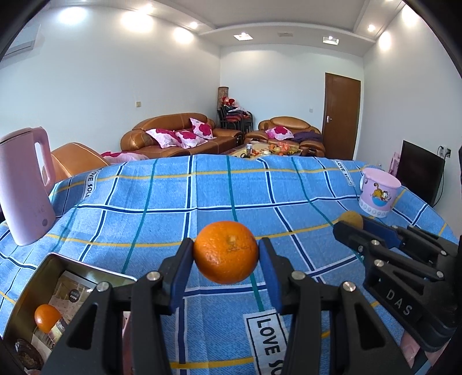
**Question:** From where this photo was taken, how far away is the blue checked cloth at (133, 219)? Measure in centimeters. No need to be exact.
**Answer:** About 27 cm from the camera.

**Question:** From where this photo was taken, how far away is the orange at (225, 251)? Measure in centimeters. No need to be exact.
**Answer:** About 10 cm from the camera.

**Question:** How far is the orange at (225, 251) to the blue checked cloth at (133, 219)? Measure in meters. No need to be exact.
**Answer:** roughly 0.22 m

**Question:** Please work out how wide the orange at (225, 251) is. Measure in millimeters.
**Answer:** Maybe 41 mm.

